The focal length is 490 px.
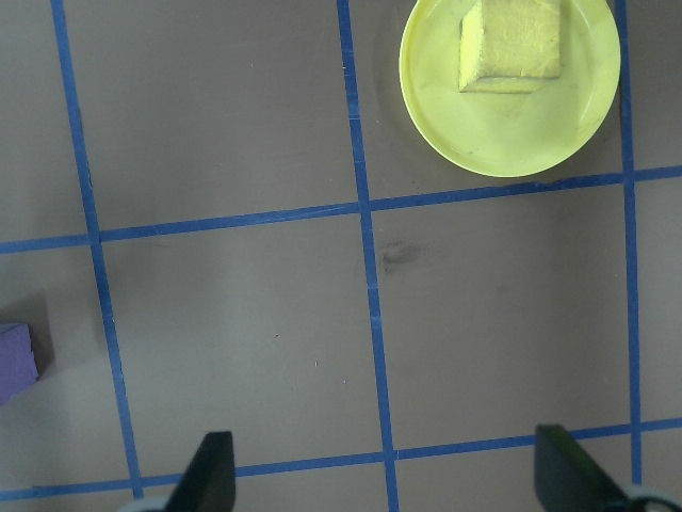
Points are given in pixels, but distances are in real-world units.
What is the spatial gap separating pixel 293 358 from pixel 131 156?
0.233m

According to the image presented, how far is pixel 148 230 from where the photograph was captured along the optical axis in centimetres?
44.2

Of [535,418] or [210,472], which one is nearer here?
[210,472]

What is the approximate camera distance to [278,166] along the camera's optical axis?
0.436 m

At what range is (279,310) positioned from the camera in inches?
17.86

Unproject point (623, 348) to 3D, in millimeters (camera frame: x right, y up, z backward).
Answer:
(262, -87, -463)

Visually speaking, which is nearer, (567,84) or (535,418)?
(567,84)

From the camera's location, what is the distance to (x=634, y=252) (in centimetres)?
45.0

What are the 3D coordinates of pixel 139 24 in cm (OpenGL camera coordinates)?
(-17.6, 19.7, -41.9)

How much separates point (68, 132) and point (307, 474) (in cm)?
38.2

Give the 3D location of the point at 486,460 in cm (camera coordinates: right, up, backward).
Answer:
(13.7, -19.8, -47.6)

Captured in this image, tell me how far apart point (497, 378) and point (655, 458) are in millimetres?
180

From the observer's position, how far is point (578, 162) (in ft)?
1.439

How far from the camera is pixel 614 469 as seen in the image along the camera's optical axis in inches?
18.89

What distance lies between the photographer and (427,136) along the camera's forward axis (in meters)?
0.417

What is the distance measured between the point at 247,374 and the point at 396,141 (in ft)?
0.834

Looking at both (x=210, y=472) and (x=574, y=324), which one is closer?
(x=210, y=472)

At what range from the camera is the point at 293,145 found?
43.4 centimetres

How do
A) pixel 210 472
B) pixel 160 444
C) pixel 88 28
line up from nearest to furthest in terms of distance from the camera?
1. pixel 210 472
2. pixel 88 28
3. pixel 160 444

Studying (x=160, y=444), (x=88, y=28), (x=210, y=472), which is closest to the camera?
(x=210, y=472)

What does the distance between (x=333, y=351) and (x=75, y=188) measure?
27.4cm

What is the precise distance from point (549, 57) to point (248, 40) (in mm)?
244

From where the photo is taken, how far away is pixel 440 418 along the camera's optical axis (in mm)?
470
